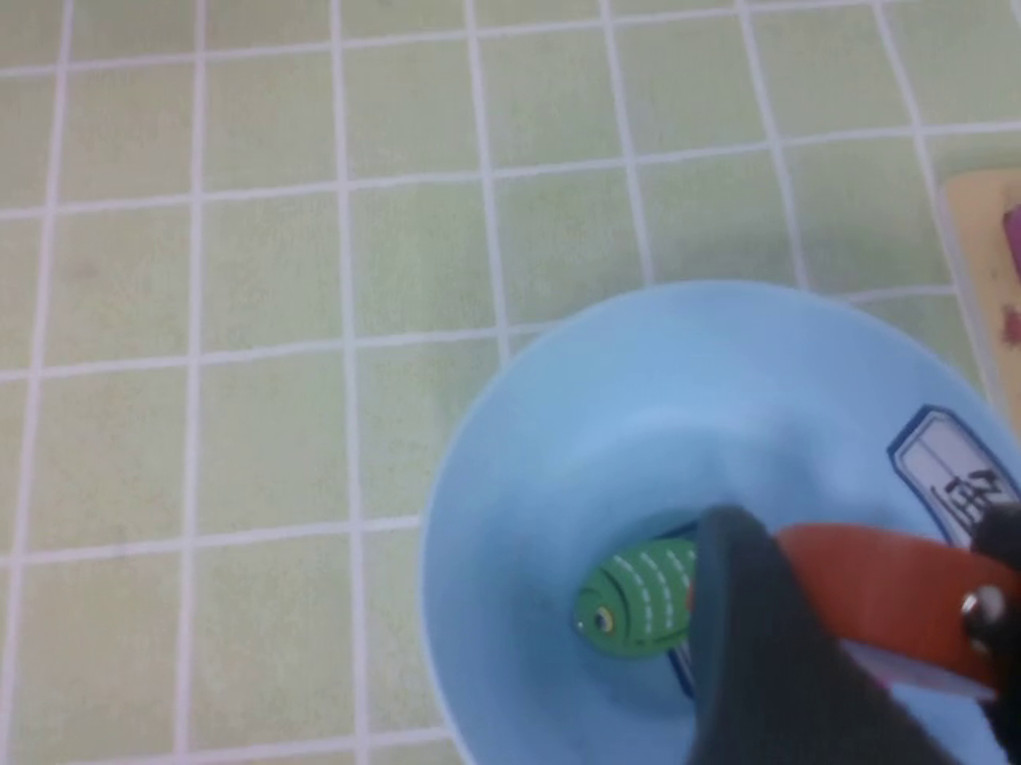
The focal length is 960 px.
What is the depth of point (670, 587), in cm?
21.3
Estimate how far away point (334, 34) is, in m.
0.289
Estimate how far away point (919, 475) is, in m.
0.201
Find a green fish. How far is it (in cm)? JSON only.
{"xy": [640, 595], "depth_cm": 21.2}
